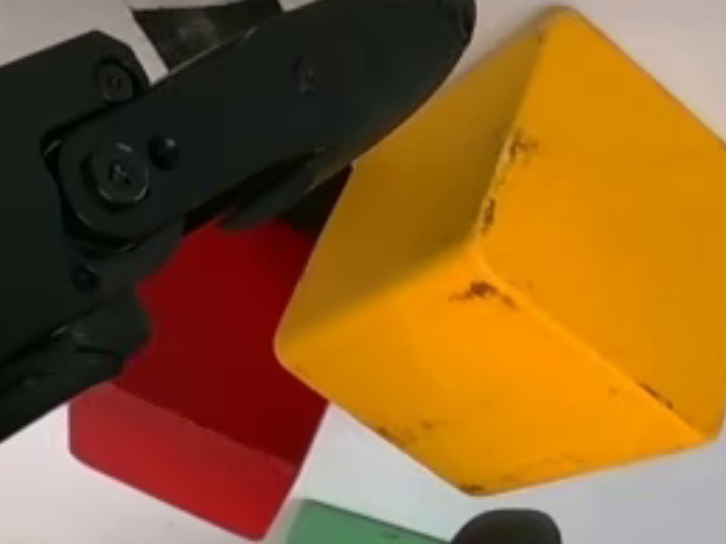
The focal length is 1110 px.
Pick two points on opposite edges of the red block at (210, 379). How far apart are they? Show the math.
True span ≈ 5.9 cm
Opposite edges: (157, 498), (281, 225)
Span in pixels = sqrt((281 - 157)^2 + (498 - 225)^2) = 300 px
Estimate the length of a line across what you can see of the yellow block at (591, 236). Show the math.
True span ≈ 6.4 cm
Opposite edges: (404, 448), (696, 119)
Span in pixels = sqrt((696 - 404)^2 + (448 - 119)^2) = 440 px
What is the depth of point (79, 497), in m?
0.43
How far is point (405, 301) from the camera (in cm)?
14.3
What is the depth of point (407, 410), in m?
0.17
